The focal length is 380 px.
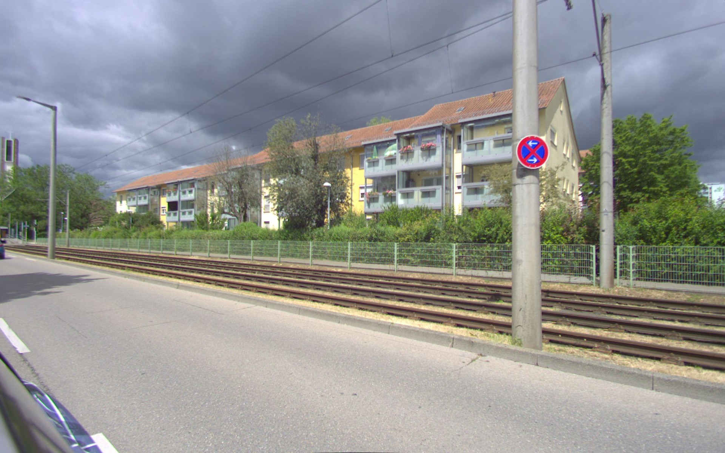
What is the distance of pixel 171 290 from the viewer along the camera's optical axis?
10047 millimetres

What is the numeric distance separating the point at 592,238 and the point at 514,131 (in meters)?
9.39

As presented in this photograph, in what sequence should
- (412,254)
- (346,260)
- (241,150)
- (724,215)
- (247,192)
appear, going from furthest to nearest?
(241,150) → (247,192) → (346,260) → (412,254) → (724,215)

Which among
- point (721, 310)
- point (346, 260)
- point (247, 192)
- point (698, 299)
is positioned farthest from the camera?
point (247, 192)

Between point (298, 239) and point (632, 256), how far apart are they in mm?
16254

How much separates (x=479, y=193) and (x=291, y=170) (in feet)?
36.6

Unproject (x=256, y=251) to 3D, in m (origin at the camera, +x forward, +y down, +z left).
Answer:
(24.80, 1.68, 6.57)

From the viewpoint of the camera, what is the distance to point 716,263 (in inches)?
398

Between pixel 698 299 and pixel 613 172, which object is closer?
pixel 698 299

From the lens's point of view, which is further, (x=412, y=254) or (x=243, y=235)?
(x=243, y=235)

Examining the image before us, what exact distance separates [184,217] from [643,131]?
53.9 metres

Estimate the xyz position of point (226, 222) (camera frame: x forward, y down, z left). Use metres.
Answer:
(35.28, -0.24, 12.22)

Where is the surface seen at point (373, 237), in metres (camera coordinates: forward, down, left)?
(18.15, 0.58, -0.80)

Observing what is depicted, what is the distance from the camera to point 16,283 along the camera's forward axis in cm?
1221

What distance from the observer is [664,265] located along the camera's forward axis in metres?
11.2

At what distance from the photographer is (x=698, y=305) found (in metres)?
7.87

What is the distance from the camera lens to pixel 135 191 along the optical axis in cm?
5736

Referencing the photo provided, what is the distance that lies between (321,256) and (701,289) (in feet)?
51.5

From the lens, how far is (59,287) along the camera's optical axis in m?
11.0

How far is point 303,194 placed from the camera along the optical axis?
20.7 m

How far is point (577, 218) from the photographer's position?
508 inches

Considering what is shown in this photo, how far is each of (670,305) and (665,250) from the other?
3442 mm

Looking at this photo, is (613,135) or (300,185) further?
(613,135)
